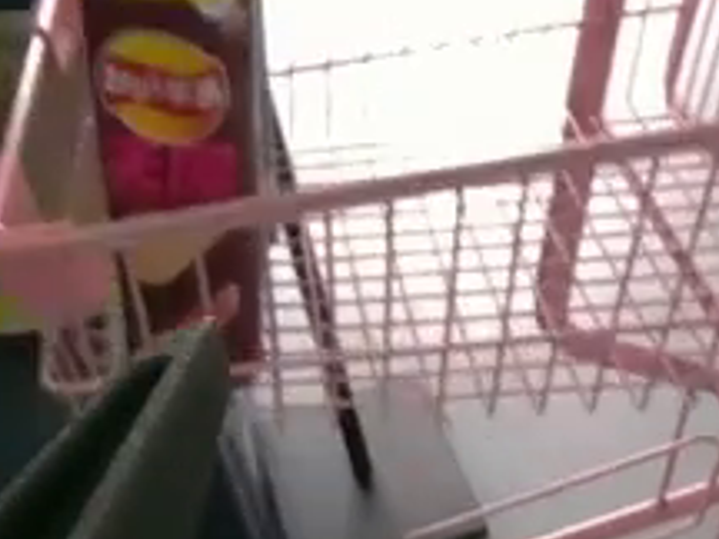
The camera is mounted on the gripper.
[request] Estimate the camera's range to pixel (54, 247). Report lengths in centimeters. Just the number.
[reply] 45.3
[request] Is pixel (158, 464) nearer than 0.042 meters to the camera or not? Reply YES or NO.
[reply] NO
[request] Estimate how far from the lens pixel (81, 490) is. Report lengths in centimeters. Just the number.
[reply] 9.8
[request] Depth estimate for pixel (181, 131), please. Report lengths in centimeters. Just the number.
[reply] 46.7
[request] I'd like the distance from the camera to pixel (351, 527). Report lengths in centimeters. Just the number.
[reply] 126.9
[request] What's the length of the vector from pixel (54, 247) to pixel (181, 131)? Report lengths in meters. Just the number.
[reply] 0.067
